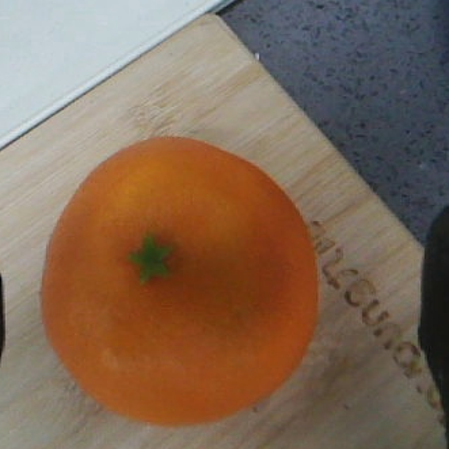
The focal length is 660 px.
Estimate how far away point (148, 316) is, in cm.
15.8
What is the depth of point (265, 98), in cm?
23.1
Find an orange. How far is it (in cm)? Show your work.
Position in the image: (179, 277)
Opposite edges: (179, 137), (179, 423)
Apparent span = 423 - 137 = 286 px
True span: about 7.2 cm
Depth = focal length * true span / apparent span = 660 * 7.2 / 286 = 16.6 cm
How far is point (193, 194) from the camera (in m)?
0.167
